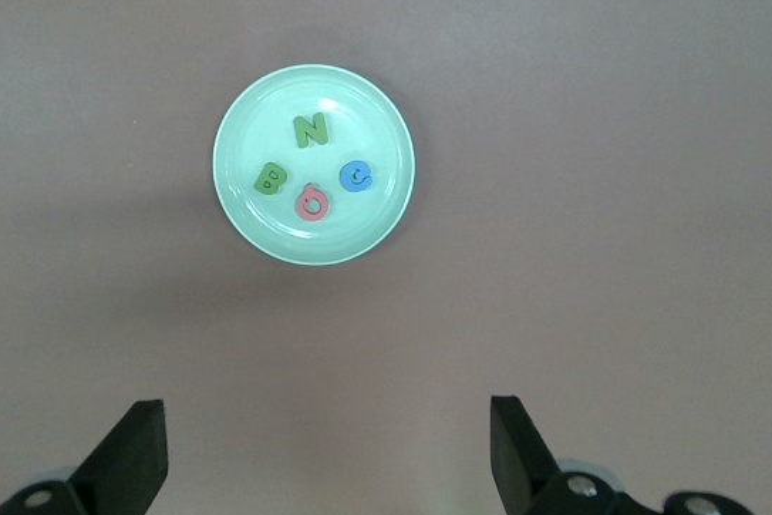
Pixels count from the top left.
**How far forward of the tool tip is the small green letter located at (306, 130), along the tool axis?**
401 millimetres

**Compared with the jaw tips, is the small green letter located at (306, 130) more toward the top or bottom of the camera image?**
Top

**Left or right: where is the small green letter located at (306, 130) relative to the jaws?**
Left

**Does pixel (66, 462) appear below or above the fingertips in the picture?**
Below

